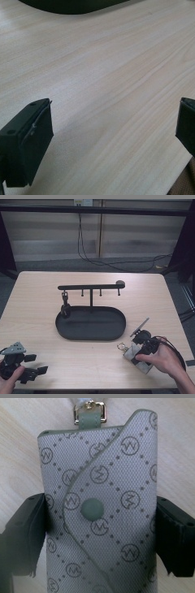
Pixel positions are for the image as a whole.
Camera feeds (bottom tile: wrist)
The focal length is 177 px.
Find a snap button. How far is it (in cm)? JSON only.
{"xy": [91, 509], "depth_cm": 7.9}
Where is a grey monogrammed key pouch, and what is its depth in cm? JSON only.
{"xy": [102, 516], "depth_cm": 8.0}
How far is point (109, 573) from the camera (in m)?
0.083
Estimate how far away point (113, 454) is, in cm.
7.5
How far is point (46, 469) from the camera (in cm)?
8.4
